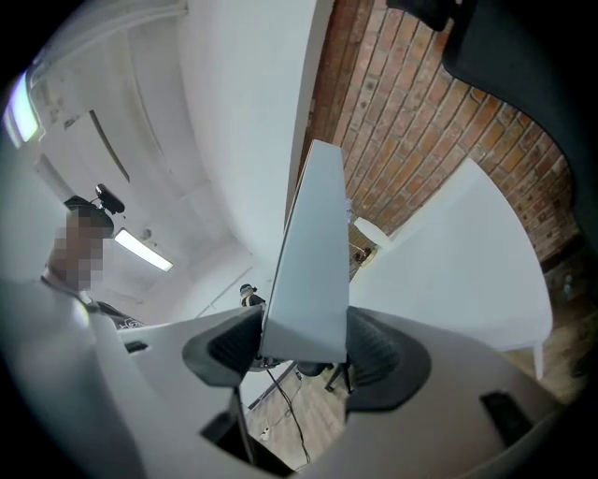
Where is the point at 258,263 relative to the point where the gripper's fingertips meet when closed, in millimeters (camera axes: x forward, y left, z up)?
(3259, 1019, -494)

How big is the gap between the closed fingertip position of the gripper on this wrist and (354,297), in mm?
632

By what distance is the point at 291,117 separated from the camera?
1.744 ft

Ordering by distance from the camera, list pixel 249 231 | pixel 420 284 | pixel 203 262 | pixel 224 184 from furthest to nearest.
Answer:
pixel 203 262 > pixel 249 231 > pixel 224 184 > pixel 420 284

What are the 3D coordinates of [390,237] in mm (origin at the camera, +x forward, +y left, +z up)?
(729, -519, 23)

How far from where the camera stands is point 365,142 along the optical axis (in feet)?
1.743

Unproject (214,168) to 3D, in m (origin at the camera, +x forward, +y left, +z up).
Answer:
(1.551, 1.115, 0.944)

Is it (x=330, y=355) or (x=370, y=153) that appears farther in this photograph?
(x=370, y=153)

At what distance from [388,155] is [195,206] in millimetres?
2875

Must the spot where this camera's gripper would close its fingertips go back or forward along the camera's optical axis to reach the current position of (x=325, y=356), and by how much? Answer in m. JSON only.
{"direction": "back", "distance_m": 0.030}

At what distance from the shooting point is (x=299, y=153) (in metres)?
0.744

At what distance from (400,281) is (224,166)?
67.85 inches

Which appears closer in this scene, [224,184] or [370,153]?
[370,153]

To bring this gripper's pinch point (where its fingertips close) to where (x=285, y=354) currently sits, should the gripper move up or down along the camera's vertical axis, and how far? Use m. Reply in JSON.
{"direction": "down", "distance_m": 0.018}

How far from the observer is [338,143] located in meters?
0.620

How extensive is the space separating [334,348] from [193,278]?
4010mm

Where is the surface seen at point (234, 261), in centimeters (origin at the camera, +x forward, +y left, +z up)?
(331.4, 162.5, -50.8)

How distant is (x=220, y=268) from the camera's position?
318.1 cm

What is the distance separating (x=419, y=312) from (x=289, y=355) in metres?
0.314

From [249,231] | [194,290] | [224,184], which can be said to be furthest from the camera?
[194,290]

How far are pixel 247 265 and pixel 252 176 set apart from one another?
2.664 metres

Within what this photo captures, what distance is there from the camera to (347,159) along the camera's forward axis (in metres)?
0.650

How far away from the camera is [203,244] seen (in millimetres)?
2996

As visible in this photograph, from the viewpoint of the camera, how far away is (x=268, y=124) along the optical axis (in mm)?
632

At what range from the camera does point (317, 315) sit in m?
0.088

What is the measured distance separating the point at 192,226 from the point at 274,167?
256.3cm

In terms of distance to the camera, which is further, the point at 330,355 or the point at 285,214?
the point at 285,214
